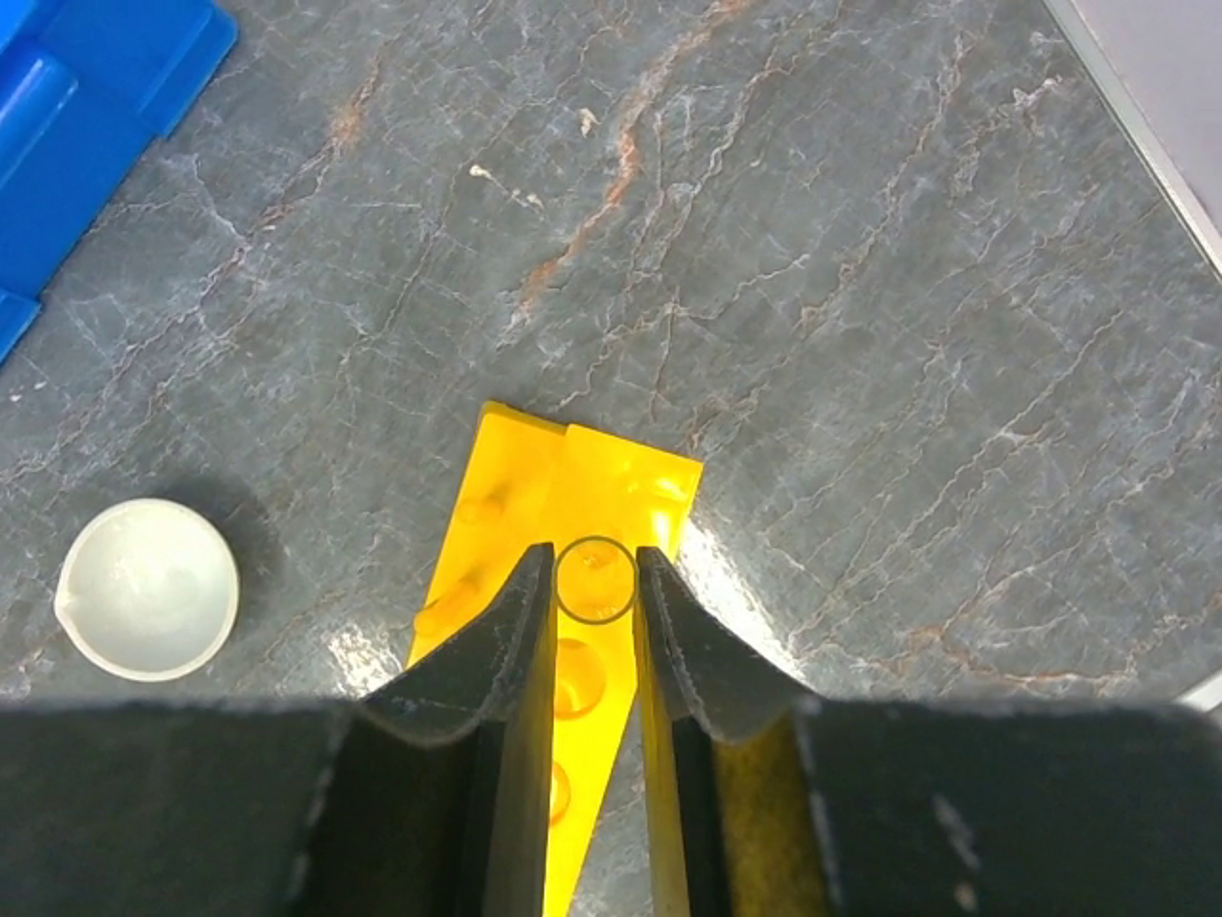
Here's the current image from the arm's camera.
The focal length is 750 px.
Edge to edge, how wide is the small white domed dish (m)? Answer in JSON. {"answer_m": 0.065}
